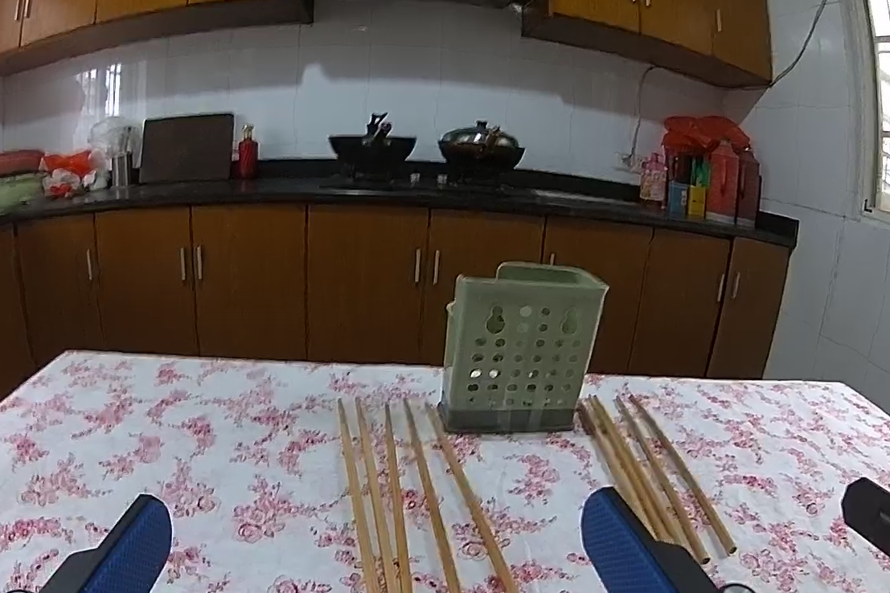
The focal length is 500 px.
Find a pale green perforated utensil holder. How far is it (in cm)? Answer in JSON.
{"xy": [523, 327], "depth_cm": 40.7}
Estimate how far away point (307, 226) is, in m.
1.51
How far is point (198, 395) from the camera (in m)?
0.48
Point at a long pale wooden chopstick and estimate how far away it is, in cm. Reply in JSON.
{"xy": [448, 450], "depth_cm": 40.9}
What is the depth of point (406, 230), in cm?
151.8
